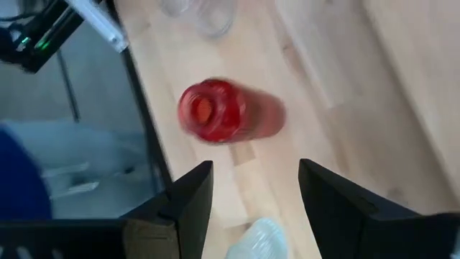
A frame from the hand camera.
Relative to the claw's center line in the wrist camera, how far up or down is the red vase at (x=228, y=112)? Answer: Up 1.1 cm
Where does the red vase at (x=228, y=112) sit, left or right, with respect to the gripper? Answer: Left
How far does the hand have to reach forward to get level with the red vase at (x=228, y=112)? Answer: About 5.4 cm
